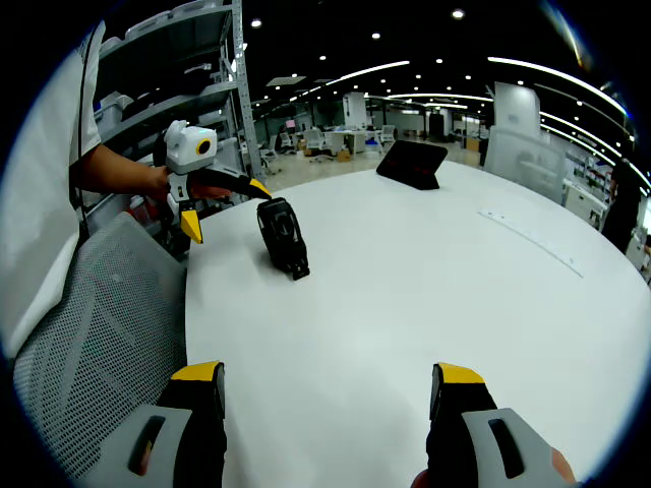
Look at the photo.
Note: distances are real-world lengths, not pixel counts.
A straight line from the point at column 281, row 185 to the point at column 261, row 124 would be 3.3 metres long.
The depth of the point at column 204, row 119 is 1.5 metres.
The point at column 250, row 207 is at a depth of 0.5 metres.
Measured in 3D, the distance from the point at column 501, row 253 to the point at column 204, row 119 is 2.3 metres.
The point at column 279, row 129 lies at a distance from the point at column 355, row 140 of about 2.3 metres.
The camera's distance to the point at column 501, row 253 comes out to 0.3 metres.
